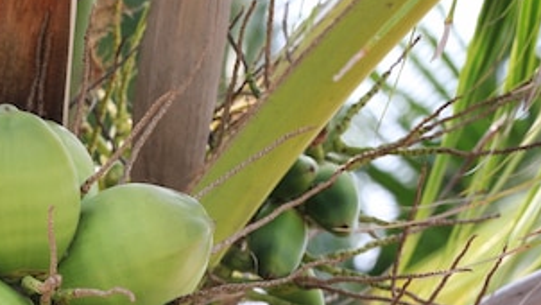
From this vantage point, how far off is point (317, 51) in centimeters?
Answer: 267
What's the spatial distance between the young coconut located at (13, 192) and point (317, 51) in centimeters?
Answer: 64
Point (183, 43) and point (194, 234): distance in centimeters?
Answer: 61
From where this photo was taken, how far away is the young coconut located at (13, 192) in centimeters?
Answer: 225
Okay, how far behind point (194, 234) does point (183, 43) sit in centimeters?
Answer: 52
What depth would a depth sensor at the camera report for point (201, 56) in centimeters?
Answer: 276
